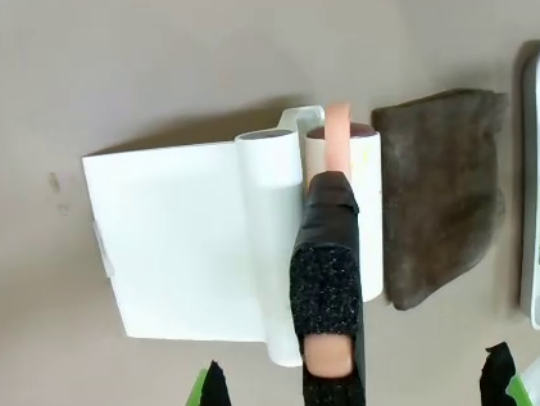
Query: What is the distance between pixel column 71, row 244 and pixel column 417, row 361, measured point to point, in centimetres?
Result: 33.5
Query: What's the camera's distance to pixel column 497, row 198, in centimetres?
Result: 41.8
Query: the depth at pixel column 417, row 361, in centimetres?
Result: 41.2
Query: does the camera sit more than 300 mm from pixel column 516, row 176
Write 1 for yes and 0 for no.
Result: 1
